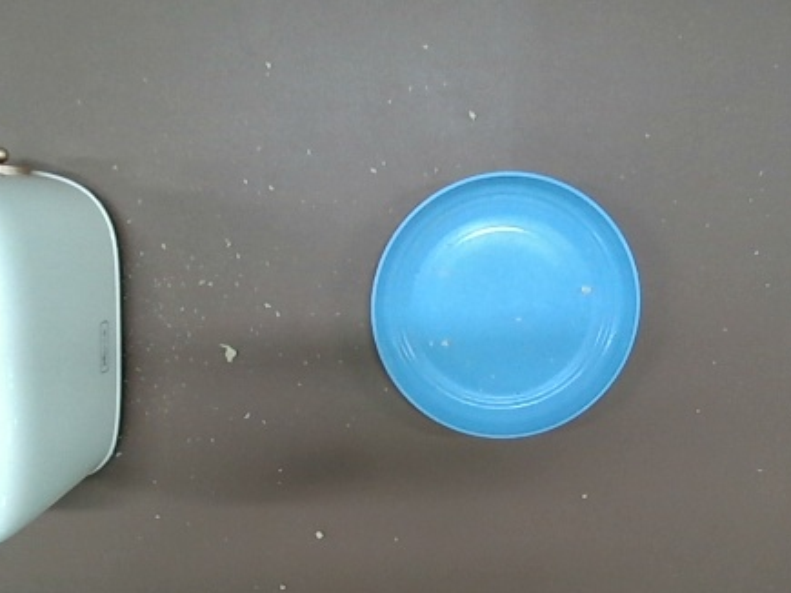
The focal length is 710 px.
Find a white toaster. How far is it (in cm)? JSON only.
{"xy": [28, 304], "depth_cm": 39.7}
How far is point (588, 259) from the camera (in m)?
0.526
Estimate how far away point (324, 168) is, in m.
0.515
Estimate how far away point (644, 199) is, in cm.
52.6
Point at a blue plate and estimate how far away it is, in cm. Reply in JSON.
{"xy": [508, 304], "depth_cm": 53.7}
